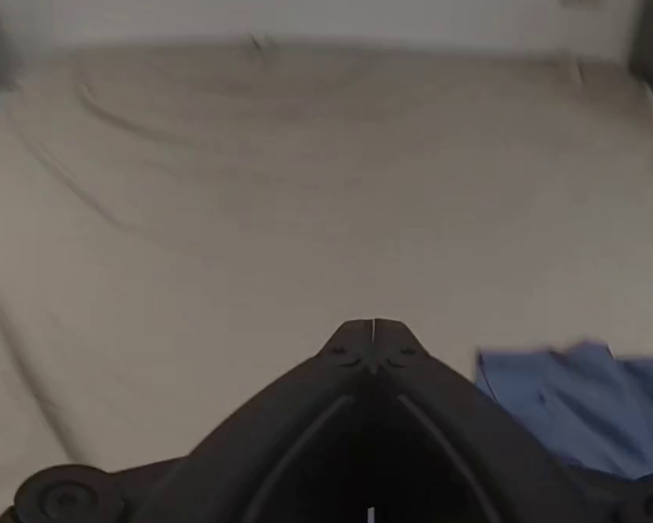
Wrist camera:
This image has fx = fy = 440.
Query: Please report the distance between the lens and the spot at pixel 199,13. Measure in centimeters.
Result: 111.9 centimeters
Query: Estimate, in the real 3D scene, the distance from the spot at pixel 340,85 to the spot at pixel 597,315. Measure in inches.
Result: 29.6 inches
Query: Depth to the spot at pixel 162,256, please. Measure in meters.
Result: 0.594 meters
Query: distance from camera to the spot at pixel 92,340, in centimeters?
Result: 49.5 centimeters
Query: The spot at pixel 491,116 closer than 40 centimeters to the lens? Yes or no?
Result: no
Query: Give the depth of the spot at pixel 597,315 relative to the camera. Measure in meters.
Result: 0.509 meters
